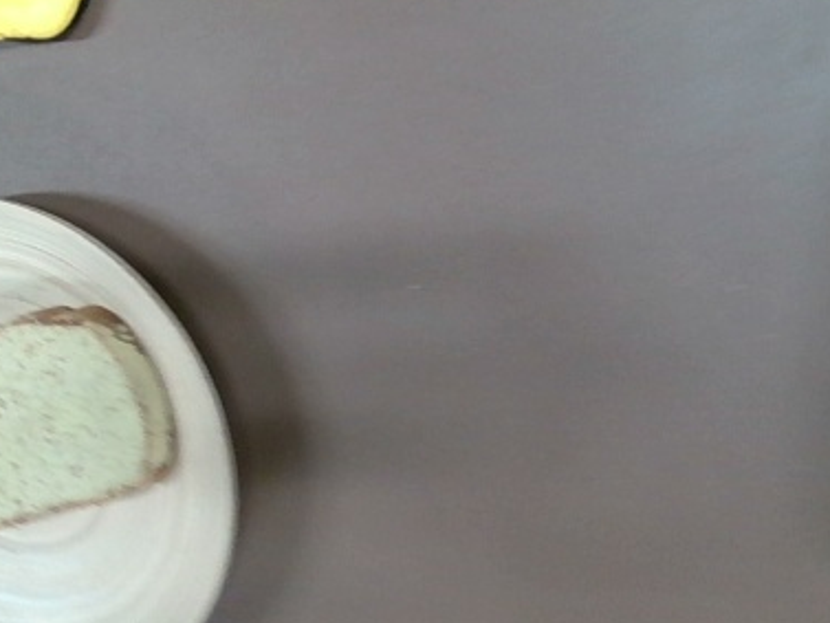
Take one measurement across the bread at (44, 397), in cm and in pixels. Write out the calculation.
True size ≈ 10.8 cm
Edges: (25, 317), (72, 507)
Size in the image = √((72 − 25)² + (507 − 317)²) = 196 px
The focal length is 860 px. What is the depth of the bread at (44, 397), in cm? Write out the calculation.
Distance = focal length × true size ÷ size in the image = 860 × 10.8 ÷ 196 = 47.4 cm
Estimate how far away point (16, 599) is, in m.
0.512
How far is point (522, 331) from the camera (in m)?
0.424
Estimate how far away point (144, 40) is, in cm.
43.1
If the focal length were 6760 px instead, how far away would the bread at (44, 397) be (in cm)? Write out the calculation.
Distance = focal length × true size ÷ size in the image = 6760 × 10.8 ÷ 196 = 372.5 cm
